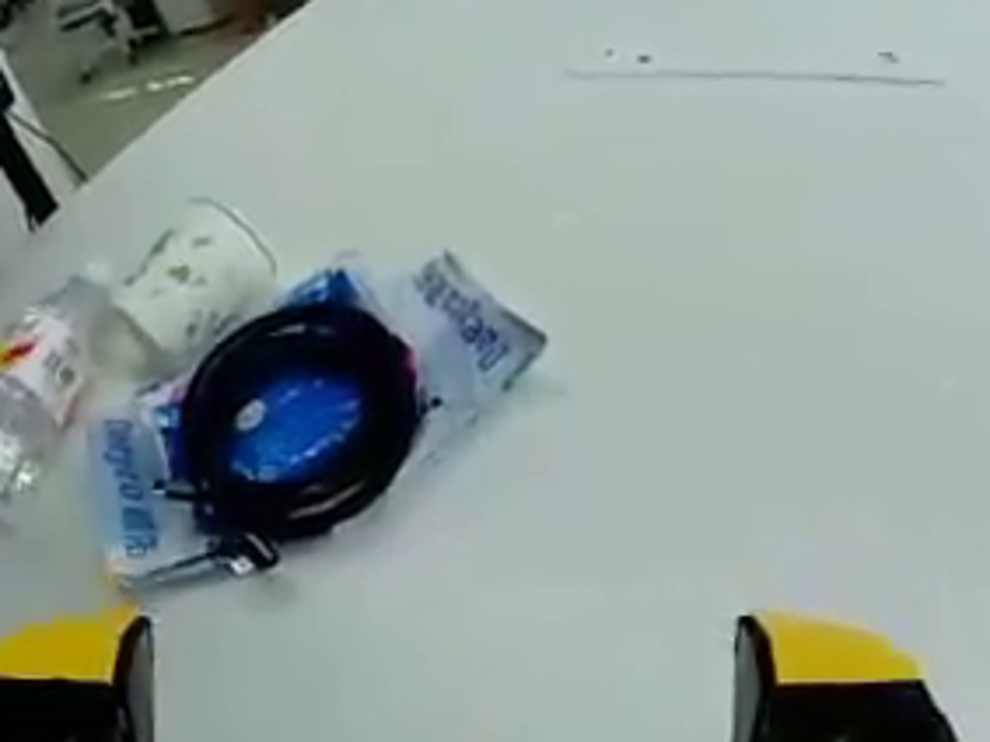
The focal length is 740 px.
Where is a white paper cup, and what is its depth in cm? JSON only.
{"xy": [204, 278], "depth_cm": 39.1}
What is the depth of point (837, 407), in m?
0.265
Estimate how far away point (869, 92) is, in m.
0.433
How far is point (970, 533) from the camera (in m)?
0.203
